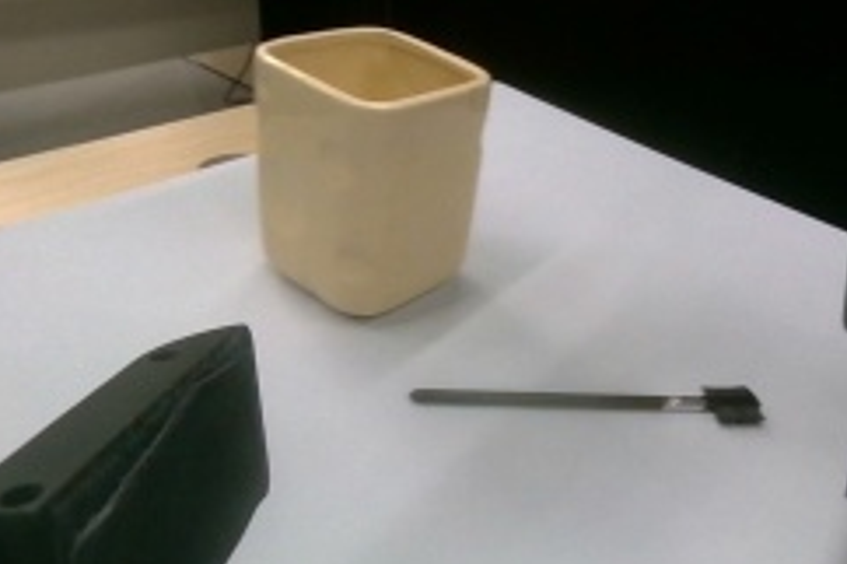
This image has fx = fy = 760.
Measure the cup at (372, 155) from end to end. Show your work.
True size ≈ 13.7 cm
Edges: (372, 29), (372, 313)
Size in pixels = 313 - 29 = 284 px
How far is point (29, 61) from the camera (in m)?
1.326
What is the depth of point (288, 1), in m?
1.282
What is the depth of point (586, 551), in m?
0.276
